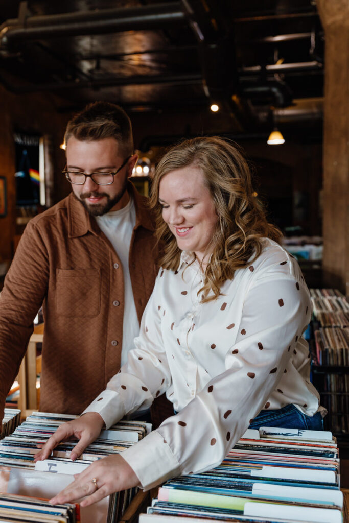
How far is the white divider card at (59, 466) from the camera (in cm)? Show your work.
Opposite edges: (35, 463), (87, 467)
Actual size ≈ 11.4 cm
Size in pixels = sqrt((87 - 35)^2 + (467 - 463)^2) = 52 px
Focal length ≈ 500 px
Depth = focal length * actual size / size in pixels = 500 * 11.4 / 52 = 109.6 cm
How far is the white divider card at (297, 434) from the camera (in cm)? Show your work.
Opposite edges: (259, 431), (333, 437)
Actual size ≈ 18.5 cm
Size in pixels = sqrt((333 - 259)^2 + (437 - 431)^2) = 74 px
Depth = focal length * actual size / size in pixels = 500 * 18.5 / 74 = 125.0 cm
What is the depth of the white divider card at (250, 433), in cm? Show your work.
Opposite edges: (240, 438), (259, 439)
Actual size ≈ 4.7 cm
Size in pixels = sqrt((259 - 240)^2 + (439 - 438)^2) = 19 px
Depth = focal length * actual size / size in pixels = 500 * 4.7 / 19 = 123.7 cm
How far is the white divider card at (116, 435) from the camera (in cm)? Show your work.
Opposite edges: (100, 433), (139, 437)
Actual size ≈ 10.1 cm
Size in pixels = sqrt((139 - 100)^2 + (437 - 433)^2) = 39 px
Depth = focal length * actual size / size in pixels = 500 * 10.1 / 39 = 129.5 cm
